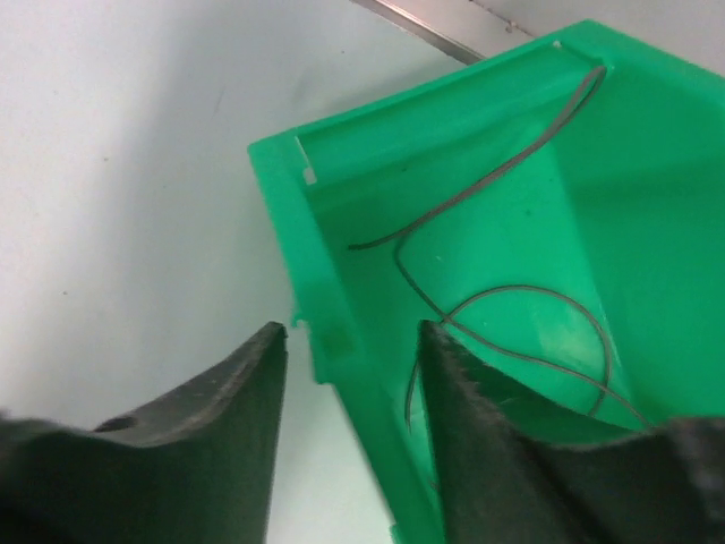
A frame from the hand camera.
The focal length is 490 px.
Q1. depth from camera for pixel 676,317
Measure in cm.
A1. Pixel 676,317 is at a depth of 18.0 cm.

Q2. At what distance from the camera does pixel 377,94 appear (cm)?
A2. The z-distance from the camera to pixel 377,94 is 19.0 cm.

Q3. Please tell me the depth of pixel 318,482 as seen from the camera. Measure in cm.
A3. The distance from the camera to pixel 318,482 is 18.9 cm.

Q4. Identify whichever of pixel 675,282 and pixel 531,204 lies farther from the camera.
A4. Comparing pixel 675,282 with pixel 531,204, the object at greater depth is pixel 531,204.

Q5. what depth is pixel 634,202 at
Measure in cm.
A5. From the lens, pixel 634,202 is about 17.6 cm away.

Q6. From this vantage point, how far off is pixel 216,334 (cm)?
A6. Pixel 216,334 appears at a camera distance of 17.7 cm.

